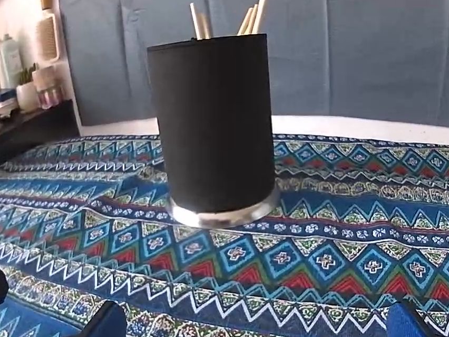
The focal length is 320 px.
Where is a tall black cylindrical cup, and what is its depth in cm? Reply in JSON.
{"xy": [210, 88], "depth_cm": 24.0}
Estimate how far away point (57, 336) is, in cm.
19.0
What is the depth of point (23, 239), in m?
0.293
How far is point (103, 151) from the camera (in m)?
0.505
